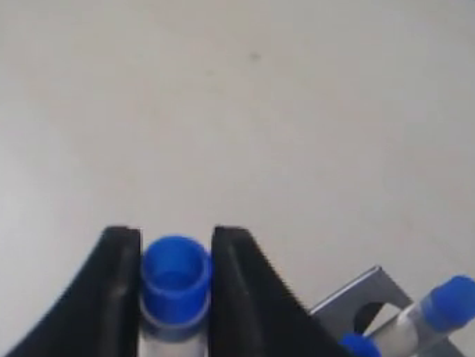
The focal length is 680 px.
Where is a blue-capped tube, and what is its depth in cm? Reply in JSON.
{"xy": [457, 302], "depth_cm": 19.4}
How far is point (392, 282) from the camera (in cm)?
23.2
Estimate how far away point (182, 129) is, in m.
0.389
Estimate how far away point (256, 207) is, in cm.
35.6
